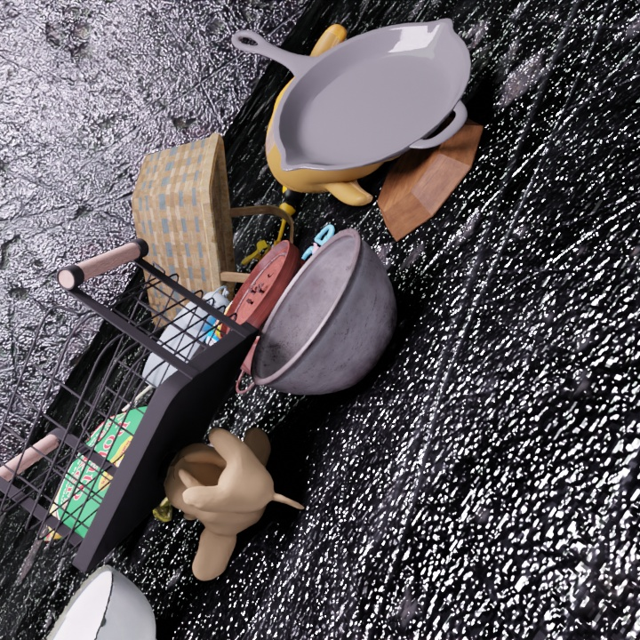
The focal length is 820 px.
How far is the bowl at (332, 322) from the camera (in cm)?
65.6
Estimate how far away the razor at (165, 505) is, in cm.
87.2
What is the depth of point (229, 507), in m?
0.584
